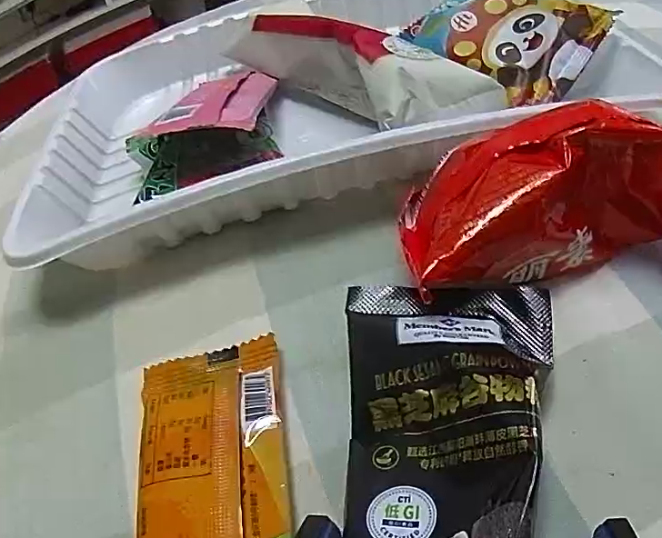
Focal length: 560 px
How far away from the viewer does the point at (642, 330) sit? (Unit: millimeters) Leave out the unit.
145
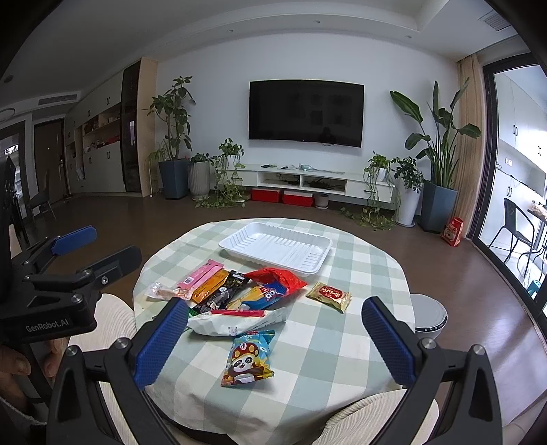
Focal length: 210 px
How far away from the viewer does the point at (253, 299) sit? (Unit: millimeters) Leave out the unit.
366
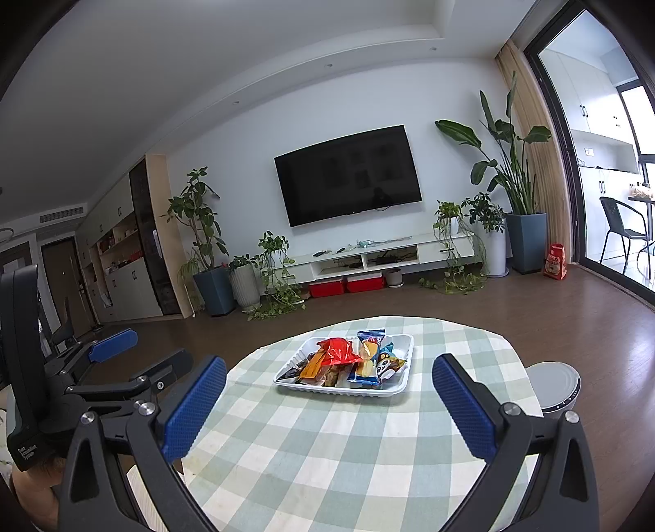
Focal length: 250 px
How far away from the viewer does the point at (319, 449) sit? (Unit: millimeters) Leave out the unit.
334
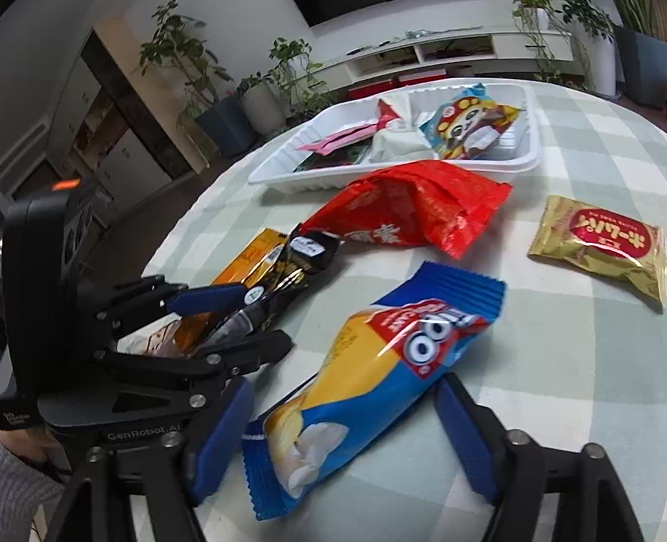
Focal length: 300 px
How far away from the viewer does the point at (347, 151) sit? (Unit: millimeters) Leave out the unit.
293
